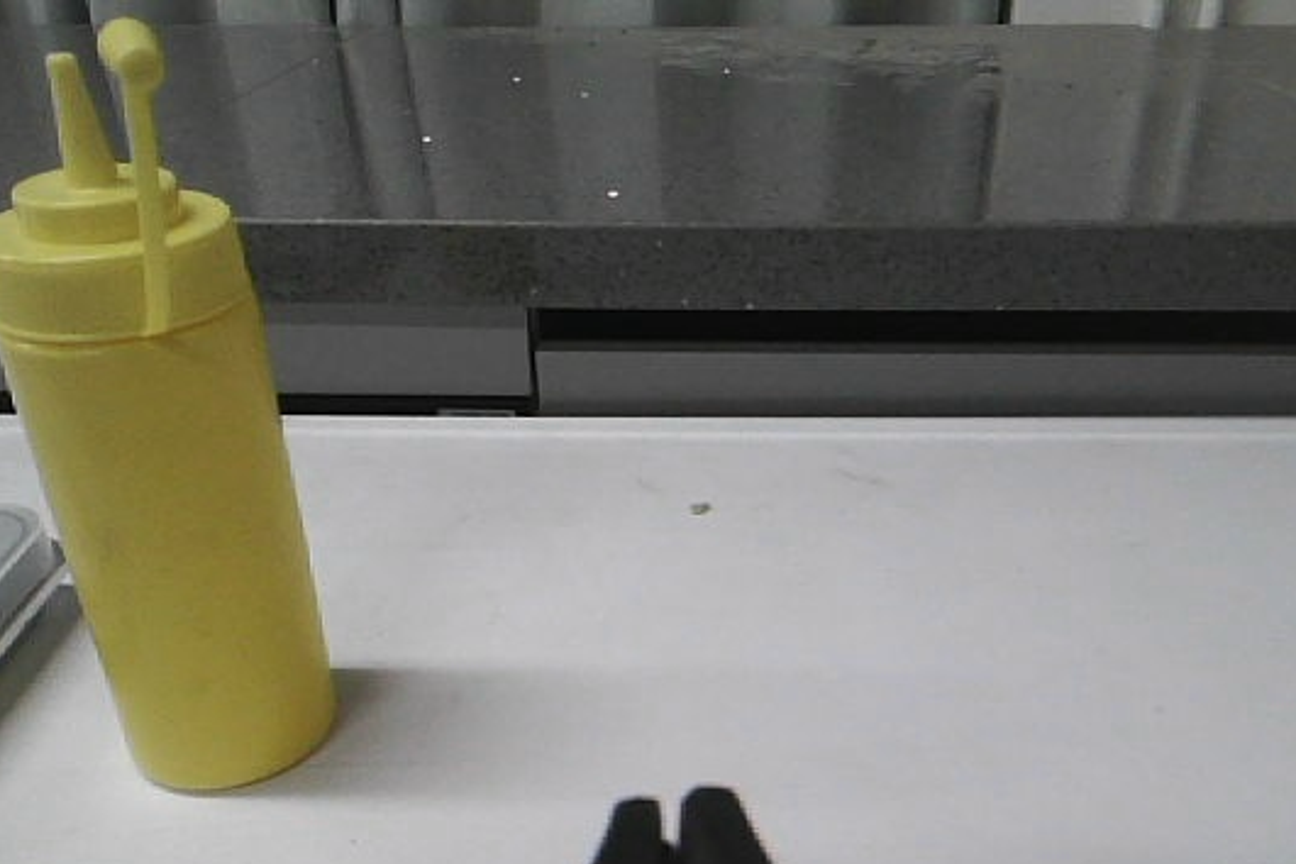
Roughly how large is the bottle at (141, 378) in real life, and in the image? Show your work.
Actual size ≈ 19.9 cm
Edges: (51, 55), (254, 779)
Size in pixels = sqrt((254 - 51)^2 + (779 - 55)^2) = 752 px
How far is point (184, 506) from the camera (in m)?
0.311
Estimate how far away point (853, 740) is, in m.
0.379
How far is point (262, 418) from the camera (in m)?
0.321
